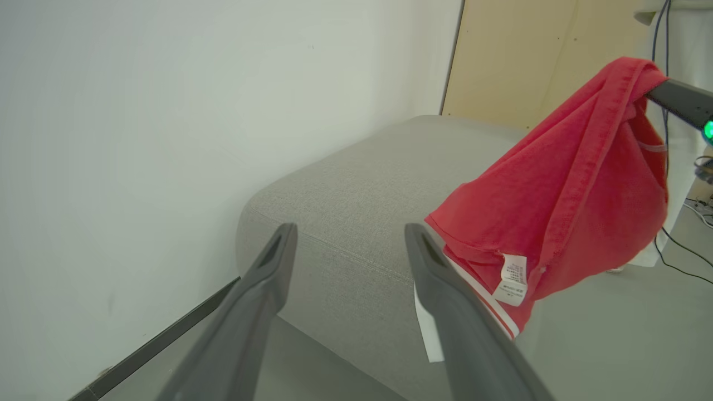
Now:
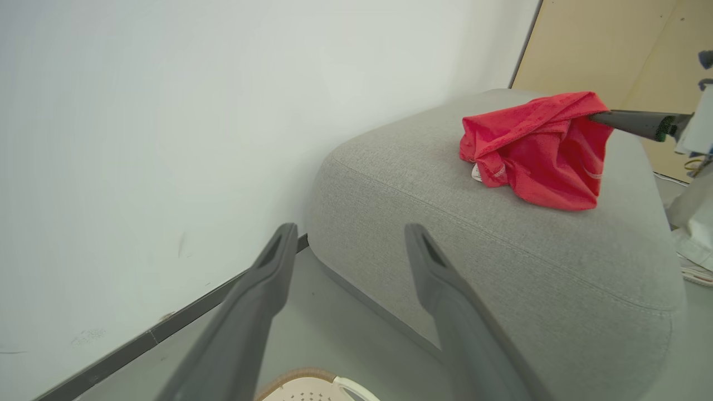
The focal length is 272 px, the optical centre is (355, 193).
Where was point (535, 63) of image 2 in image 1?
[460, 85]
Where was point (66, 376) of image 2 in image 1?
out of view
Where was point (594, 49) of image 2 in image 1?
[507, 69]
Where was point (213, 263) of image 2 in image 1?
[147, 314]
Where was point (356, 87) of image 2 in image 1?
[275, 134]
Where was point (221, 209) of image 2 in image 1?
[149, 263]
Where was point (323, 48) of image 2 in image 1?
[234, 107]
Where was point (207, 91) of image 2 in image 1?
[119, 162]
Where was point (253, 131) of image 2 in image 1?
[172, 189]
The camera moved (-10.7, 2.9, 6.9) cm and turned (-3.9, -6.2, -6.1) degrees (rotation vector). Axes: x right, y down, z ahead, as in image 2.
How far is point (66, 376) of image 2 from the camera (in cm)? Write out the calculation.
Same point in image 1: out of view, so can't triangulate
Depth: about 38.2 cm
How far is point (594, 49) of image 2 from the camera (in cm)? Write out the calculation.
Same point in image 1: (507, 69)
Lens distortion: too large to triangulate
Depth: about 135.3 cm
